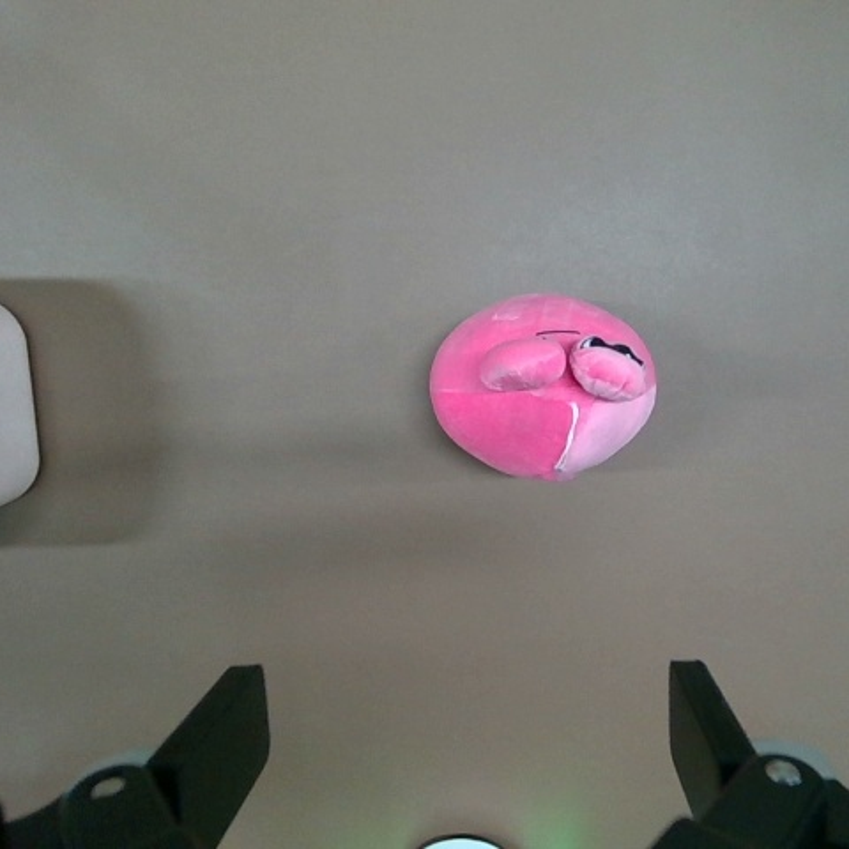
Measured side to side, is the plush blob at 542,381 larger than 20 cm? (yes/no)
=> No
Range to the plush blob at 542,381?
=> About 18.4 in
